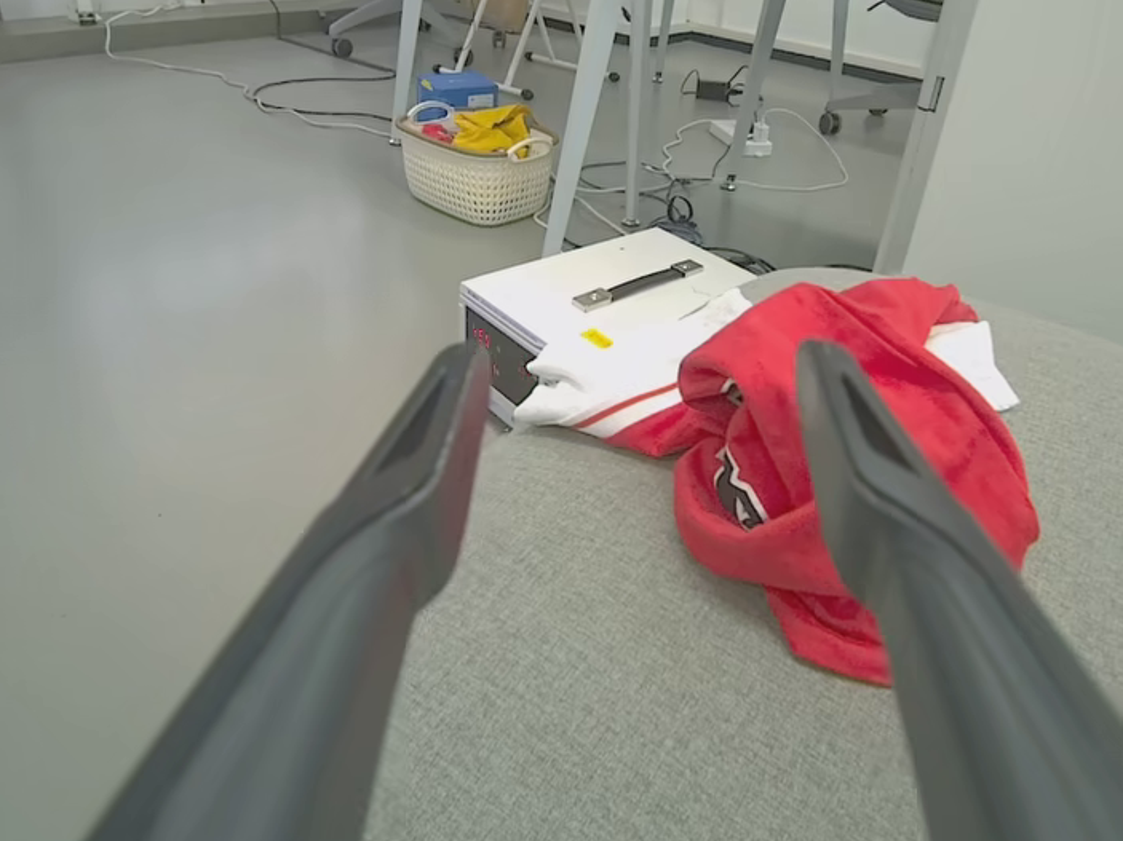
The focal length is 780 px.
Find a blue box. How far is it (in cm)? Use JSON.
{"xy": [464, 88], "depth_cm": 160.7}
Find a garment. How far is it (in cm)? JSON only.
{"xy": [742, 471], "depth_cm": 28.0}
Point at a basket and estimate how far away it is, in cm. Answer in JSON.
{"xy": [486, 187], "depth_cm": 139.2}
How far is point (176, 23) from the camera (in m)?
2.493
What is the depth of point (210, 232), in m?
1.385
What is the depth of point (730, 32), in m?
2.976
